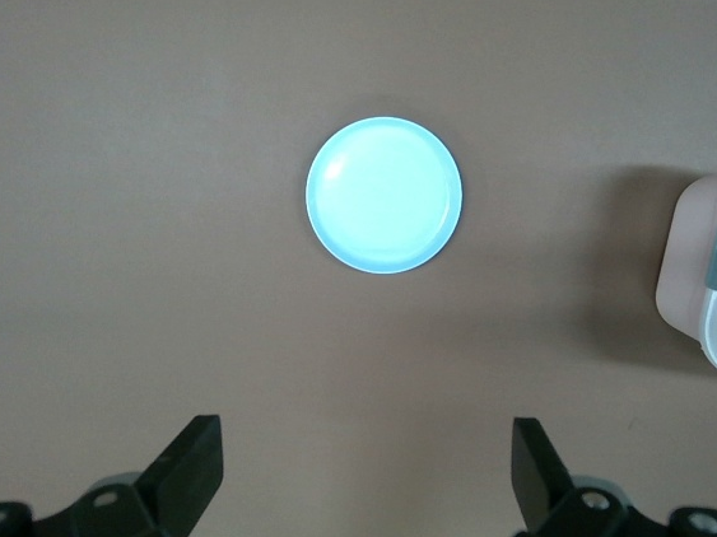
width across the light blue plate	18.6 centimeters
